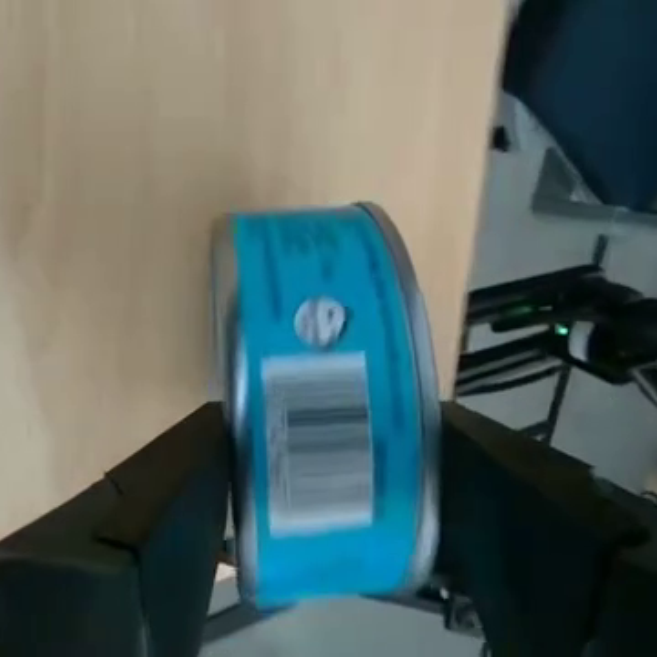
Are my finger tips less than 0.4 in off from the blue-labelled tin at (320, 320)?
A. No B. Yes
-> A
